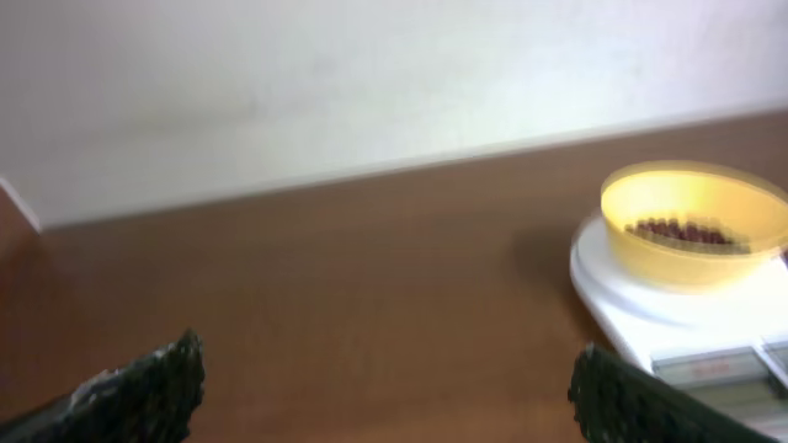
fingertip-to-scale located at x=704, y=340 lateral offset: right by 21.0 centimeters
the yellow bowl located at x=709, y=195 side relative to gripper (left/right): right
end effector to the scale axial: 13.4 centimeters
